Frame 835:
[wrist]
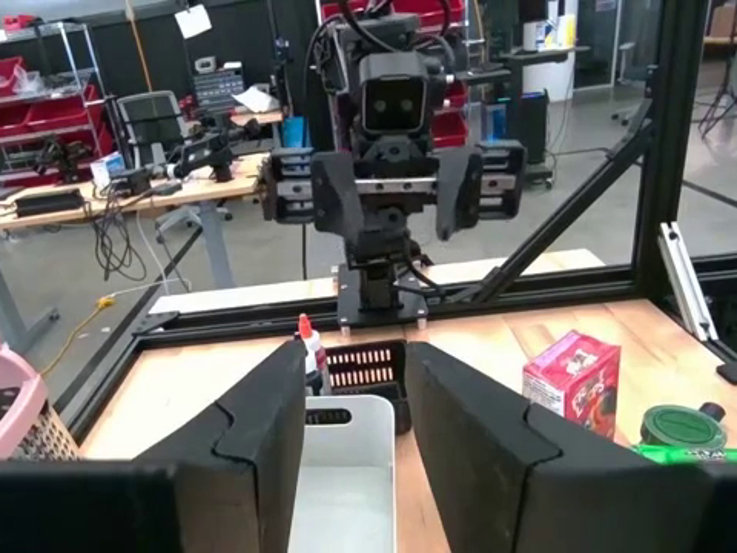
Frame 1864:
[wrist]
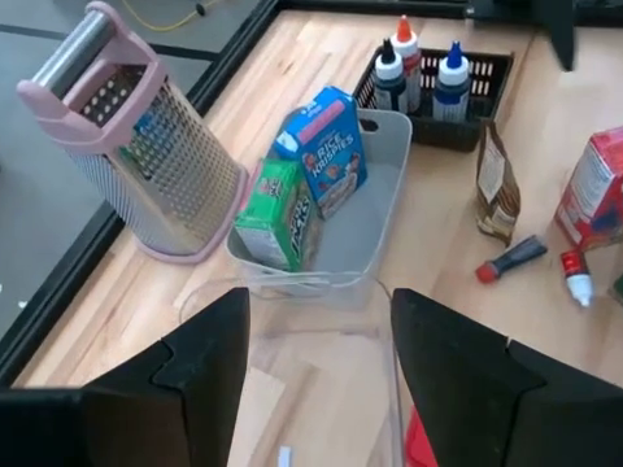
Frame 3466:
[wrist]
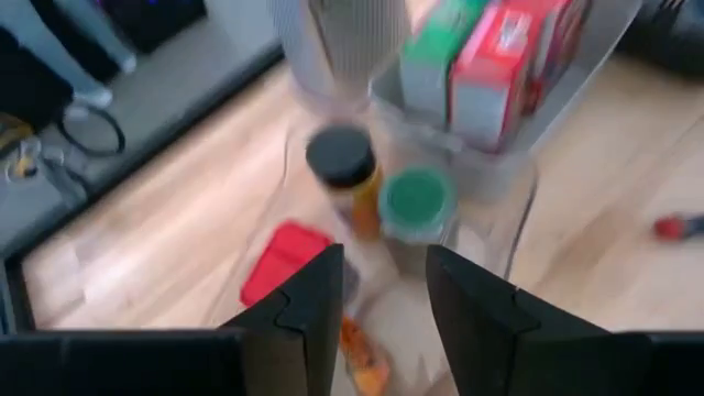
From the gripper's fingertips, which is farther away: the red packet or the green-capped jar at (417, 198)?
red packet
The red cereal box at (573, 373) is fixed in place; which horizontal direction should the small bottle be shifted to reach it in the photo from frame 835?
right
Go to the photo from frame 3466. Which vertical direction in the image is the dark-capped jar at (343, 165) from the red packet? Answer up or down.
up
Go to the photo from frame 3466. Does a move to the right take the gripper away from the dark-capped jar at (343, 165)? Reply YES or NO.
YES
